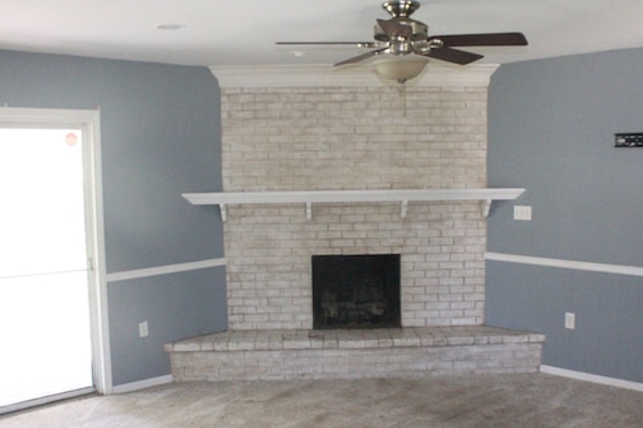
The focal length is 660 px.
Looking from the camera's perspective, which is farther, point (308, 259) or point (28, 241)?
point (308, 259)

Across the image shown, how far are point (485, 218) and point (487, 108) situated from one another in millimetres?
931

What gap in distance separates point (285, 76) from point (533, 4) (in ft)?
8.27

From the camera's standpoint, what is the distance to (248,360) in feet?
17.4

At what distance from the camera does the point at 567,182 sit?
5155 millimetres

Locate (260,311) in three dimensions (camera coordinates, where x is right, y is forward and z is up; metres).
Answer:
(-0.52, 5.66, -0.84)

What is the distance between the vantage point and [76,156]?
496cm

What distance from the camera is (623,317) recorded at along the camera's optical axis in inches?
192

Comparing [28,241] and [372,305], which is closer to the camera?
[28,241]

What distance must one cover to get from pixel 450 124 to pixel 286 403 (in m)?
2.64

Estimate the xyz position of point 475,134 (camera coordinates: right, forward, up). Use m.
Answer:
(1.31, 5.57, 0.67)

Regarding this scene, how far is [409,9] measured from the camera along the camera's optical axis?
10.8 feet

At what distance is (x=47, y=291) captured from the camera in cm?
489

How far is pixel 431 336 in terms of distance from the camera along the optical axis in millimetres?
5321

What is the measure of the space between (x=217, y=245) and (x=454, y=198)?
6.64 feet

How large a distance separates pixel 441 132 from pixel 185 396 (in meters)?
2.96

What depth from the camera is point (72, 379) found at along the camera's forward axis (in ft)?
16.5

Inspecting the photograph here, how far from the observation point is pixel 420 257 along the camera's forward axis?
5.63m

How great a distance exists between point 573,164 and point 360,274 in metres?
1.96

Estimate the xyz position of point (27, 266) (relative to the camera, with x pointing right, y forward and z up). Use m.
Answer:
(-2.10, 4.79, -0.38)
